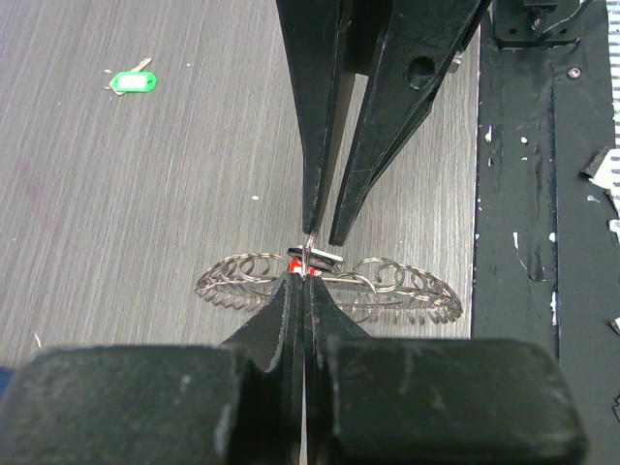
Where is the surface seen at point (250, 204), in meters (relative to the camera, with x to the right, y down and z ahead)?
(-0.054, -0.027, 0.343)

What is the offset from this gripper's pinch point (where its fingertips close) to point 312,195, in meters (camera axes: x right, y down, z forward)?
(0.004, -0.034, 0.000)

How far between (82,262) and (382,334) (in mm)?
283

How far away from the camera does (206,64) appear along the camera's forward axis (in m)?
0.391

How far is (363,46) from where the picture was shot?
5.01 inches

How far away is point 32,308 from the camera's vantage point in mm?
353

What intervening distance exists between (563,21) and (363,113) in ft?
1.057

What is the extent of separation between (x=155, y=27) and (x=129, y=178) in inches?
7.04

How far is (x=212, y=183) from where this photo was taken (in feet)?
1.164

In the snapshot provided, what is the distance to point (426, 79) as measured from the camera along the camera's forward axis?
114mm

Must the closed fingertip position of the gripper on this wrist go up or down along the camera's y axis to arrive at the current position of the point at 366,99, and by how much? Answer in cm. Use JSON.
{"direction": "up", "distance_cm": 6.2}

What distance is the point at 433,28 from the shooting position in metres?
0.101

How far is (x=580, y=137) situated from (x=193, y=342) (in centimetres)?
36.4

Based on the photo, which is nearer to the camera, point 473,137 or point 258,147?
point 473,137

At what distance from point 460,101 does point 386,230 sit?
0.136 meters

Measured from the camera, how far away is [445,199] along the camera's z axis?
1.038 feet

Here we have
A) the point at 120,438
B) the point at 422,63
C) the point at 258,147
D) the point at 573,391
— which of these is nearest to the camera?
the point at 120,438

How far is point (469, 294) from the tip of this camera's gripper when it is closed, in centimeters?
19.5

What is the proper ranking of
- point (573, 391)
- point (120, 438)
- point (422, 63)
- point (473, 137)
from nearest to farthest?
point (120, 438) < point (422, 63) < point (573, 391) < point (473, 137)

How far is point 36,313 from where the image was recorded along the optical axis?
0.351 meters

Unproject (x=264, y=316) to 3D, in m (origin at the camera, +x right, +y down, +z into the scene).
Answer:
(-0.012, 0.021, 0.098)

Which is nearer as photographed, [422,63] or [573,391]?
[422,63]

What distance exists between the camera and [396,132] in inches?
4.94

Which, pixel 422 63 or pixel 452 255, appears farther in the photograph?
pixel 452 255

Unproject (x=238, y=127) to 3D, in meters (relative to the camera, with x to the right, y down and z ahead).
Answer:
(-0.069, -0.103, 0.366)

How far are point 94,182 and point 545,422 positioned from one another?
0.424 metres

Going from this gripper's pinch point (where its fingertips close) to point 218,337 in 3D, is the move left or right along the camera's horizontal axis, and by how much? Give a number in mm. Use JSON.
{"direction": "left", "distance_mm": 74}
